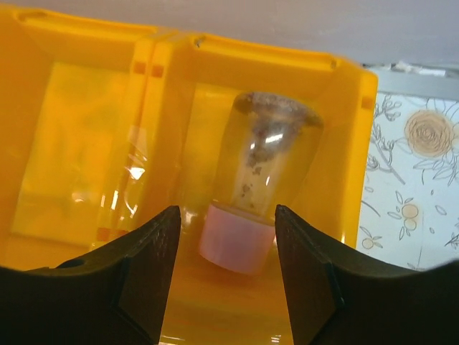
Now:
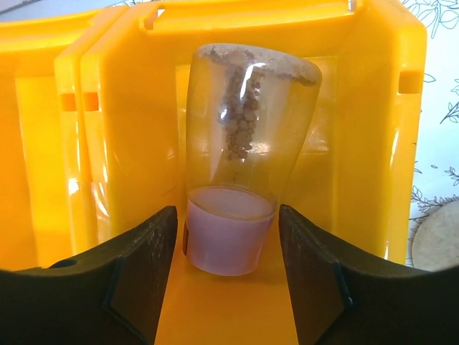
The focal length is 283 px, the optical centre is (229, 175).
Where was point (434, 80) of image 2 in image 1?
[445, 213]
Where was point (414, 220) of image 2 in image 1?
hidden
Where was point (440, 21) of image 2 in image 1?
[454, 176]
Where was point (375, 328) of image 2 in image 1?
on the gripper
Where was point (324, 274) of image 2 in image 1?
on the gripper
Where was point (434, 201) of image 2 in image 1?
hidden
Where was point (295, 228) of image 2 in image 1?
on the gripper
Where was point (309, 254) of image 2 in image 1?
on the gripper
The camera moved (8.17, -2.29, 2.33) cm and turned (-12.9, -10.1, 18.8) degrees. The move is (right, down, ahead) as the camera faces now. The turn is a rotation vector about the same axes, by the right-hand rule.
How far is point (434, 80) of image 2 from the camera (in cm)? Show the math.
In image 1: (445, 213)
Lens distortion: small
With the camera's turn undone = (445, 213) rotated by (12.9, 10.1, -18.8) degrees = (534, 55)
Parallax in x = 534 − 434 = 100 px
Pixels from centre = 534 − 229 = 305 px
Depth = (focal length × move right − pixels from centre × move ahead) ÷ parallax = (283 × 8.17 − 305 × 2.33) ÷ 100 = (2312.11 − 710.65) ÷ 100 = 1601.46 ÷ 100 = 16.0 cm
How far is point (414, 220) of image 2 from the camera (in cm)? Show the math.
In image 1: hidden, so can't triangulate
Depth ≈ 16.6 cm
